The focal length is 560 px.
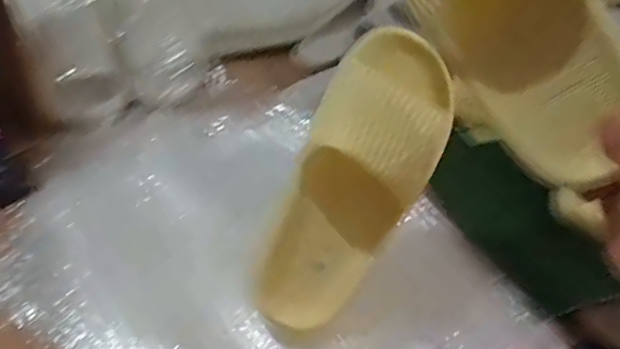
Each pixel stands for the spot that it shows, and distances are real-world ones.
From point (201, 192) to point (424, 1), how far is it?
323mm

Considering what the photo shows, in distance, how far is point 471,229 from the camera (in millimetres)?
673

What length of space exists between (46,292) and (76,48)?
0.332 metres

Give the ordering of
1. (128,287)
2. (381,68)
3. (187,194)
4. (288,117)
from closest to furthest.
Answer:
(381,68) → (128,287) → (187,194) → (288,117)

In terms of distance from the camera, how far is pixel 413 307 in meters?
0.460

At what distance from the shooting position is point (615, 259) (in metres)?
0.337

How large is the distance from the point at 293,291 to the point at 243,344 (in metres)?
0.059

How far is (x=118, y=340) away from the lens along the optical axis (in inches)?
17.30

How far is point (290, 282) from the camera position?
0.439 metres

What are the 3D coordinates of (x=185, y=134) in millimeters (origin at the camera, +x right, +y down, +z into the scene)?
(-145, -47, 654)

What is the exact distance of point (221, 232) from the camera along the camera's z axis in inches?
21.70

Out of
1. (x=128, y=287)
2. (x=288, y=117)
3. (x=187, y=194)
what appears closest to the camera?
(x=128, y=287)

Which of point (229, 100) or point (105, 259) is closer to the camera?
point (105, 259)

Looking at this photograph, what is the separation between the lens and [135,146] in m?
0.627

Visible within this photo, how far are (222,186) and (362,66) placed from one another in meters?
0.238

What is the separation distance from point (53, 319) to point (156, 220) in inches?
4.90

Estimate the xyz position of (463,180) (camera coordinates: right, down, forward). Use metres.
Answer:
(0.175, 0.007, 0.640)

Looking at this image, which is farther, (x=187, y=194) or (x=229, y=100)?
(x=229, y=100)

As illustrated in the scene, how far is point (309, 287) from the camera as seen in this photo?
440 mm

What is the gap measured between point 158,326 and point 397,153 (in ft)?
0.781

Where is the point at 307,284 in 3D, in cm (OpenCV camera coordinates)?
(-0.2, 8.7, 44.0)

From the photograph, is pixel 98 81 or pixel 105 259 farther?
pixel 98 81

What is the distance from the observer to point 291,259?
1.437 ft
